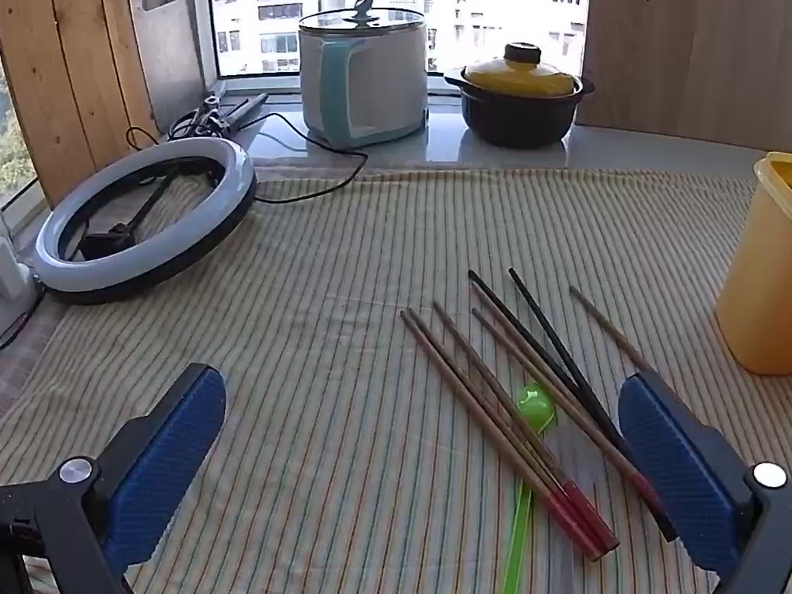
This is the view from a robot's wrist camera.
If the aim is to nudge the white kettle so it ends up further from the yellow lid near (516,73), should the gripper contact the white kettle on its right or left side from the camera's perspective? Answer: right
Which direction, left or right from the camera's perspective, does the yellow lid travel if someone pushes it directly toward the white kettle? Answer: left
